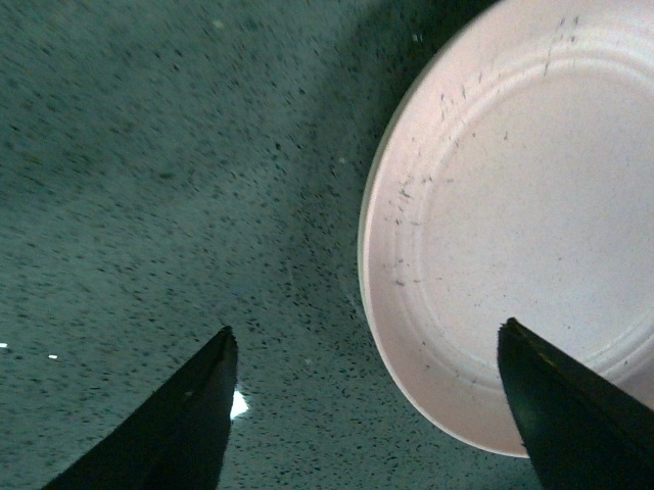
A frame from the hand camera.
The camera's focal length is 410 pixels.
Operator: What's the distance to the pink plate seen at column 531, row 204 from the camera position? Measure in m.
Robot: The pink plate seen at column 531, row 204 sits about 0.203 m away.
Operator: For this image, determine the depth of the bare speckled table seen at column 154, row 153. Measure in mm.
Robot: About 177 mm from the camera.
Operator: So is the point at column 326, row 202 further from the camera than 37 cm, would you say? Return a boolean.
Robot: false
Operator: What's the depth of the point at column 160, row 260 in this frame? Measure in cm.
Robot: Estimated at 18.8 cm.
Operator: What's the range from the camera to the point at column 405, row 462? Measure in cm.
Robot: 23.6 cm or so.
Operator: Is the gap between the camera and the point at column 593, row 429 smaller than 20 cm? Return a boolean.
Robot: true
